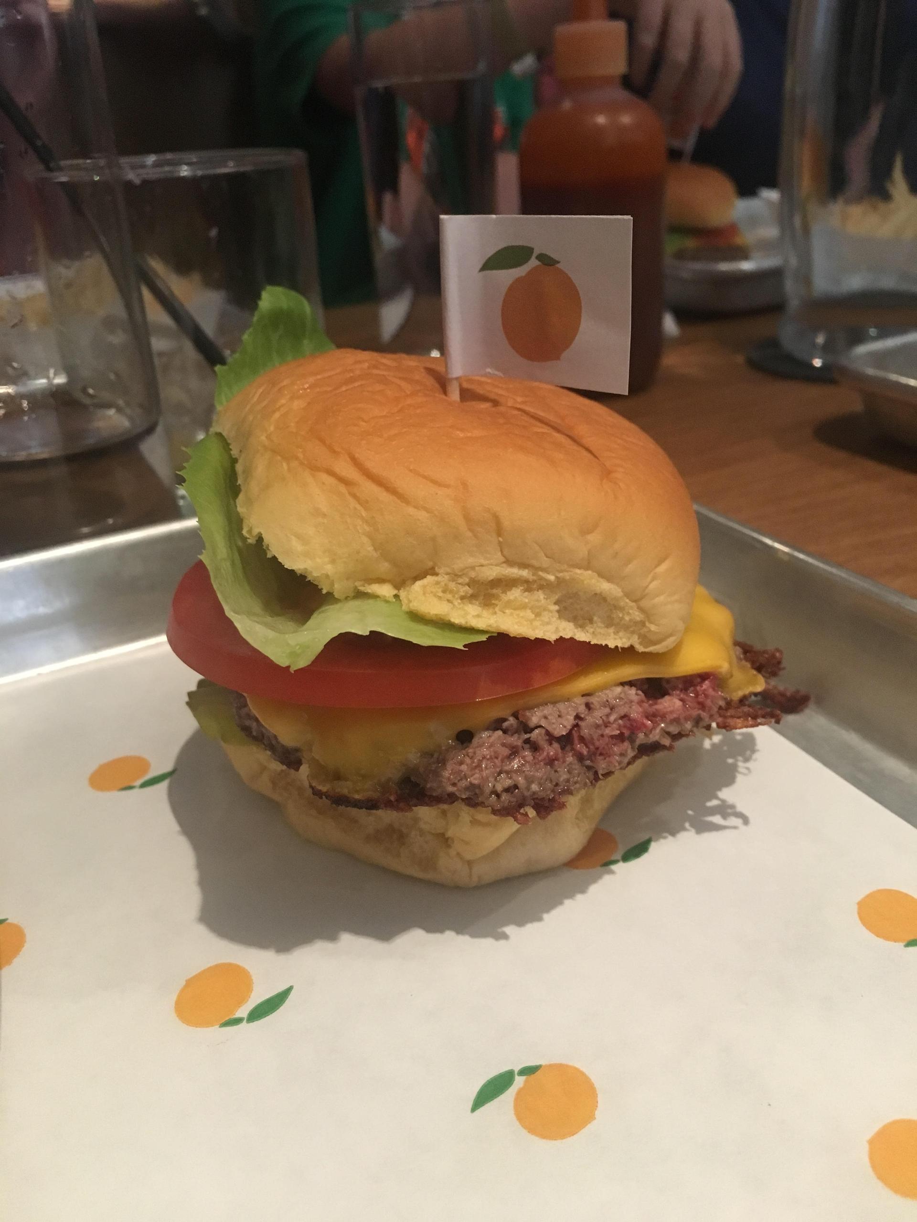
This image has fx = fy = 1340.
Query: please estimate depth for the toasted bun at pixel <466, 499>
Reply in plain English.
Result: Around 26 centimeters.
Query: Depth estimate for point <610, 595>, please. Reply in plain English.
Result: It's roughly 27 centimeters from the lens.
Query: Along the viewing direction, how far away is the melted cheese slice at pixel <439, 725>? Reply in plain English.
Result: That's 27 centimeters.
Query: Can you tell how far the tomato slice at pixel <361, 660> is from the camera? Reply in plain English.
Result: It's roughly 27 centimeters from the lens.
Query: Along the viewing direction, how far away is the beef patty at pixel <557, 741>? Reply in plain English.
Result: I'd estimate 27 centimeters.
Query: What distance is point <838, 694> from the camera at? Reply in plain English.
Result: I'd estimate 34 centimeters.
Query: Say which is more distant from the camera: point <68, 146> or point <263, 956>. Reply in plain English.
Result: Point <68, 146> is the more distant one.
